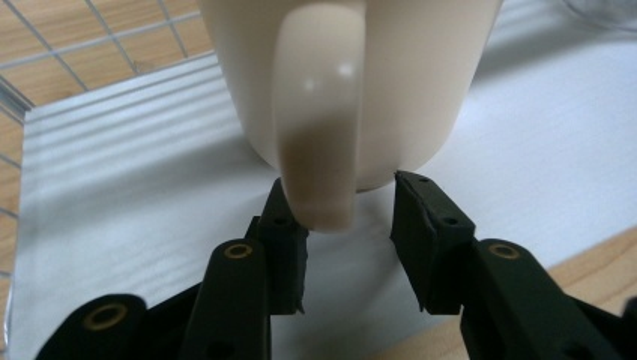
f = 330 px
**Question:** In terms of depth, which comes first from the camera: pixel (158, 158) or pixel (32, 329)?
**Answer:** pixel (32, 329)

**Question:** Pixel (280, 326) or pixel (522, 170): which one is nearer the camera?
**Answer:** pixel (280, 326)

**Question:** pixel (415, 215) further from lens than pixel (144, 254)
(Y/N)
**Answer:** N

